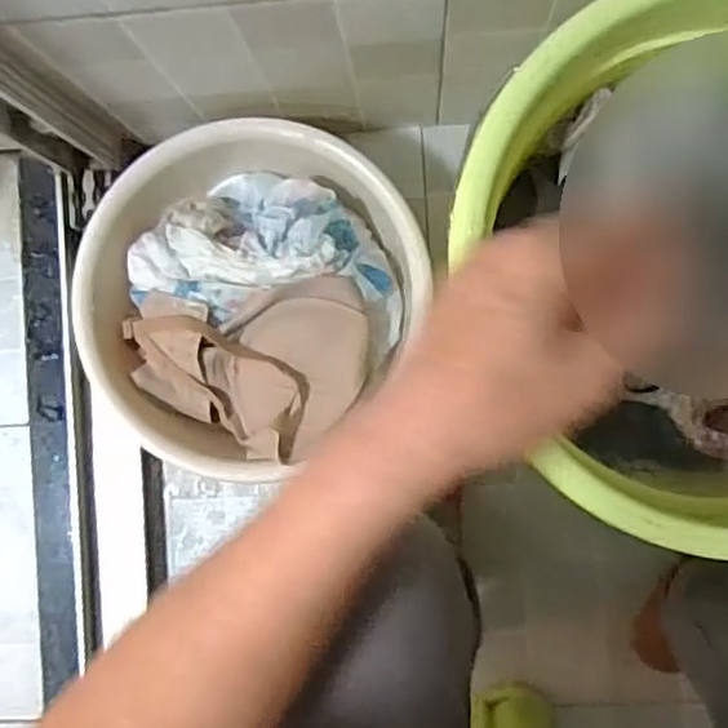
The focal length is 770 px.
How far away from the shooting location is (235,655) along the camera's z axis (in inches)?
11.11

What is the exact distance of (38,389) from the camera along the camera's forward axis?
789 millimetres

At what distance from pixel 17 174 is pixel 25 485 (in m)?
0.322

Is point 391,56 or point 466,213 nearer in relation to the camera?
point 466,213

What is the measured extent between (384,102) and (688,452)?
40.6cm

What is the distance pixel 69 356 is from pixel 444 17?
470 millimetres

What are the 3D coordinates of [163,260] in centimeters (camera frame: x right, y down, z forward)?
(-18.2, -9.4, 70.3)

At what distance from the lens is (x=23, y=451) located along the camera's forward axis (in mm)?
805

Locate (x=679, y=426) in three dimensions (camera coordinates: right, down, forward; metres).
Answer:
(0.234, 0.046, 0.573)

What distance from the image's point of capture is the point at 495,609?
2.550ft

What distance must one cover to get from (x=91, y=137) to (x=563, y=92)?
1.488 ft

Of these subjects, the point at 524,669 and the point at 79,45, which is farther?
the point at 524,669

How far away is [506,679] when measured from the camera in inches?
30.29

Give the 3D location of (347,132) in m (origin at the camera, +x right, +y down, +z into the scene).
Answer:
(-0.016, -0.233, 0.779)

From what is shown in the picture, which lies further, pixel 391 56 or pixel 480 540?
pixel 480 540

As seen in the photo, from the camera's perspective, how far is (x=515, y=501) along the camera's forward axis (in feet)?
2.545

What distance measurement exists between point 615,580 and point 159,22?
0.646m

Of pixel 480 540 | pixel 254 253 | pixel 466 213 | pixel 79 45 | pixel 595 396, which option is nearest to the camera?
pixel 595 396

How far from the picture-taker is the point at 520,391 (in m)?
0.263

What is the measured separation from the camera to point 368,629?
13.73 inches

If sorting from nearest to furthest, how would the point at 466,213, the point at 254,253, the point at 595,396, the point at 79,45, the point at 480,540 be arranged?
1. the point at 595,396
2. the point at 466,213
3. the point at 79,45
4. the point at 254,253
5. the point at 480,540

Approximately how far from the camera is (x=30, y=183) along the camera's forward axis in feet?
2.630

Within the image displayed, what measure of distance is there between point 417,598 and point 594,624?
1.602ft
